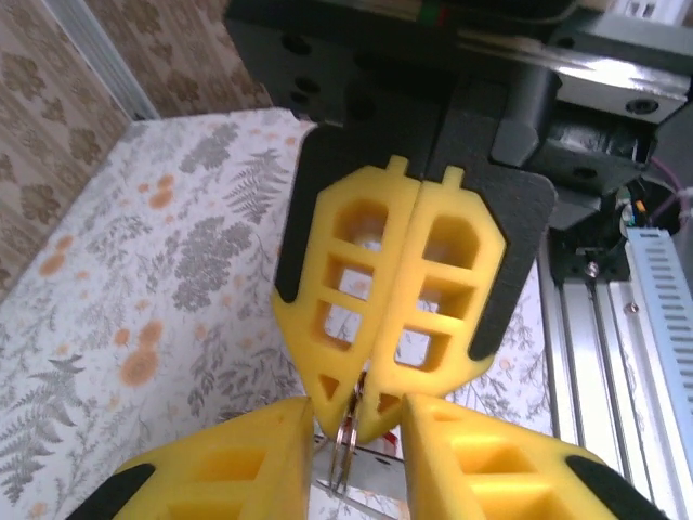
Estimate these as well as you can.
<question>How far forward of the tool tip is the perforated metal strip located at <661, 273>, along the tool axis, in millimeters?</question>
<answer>299 mm</answer>
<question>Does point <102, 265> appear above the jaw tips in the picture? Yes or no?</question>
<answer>Yes</answer>
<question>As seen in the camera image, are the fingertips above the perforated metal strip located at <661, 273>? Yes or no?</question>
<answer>No</answer>
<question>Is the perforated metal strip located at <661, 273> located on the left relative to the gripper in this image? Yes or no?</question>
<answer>No</answer>
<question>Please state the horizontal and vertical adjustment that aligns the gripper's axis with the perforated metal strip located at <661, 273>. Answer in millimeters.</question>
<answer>305 mm right and 120 mm down</answer>
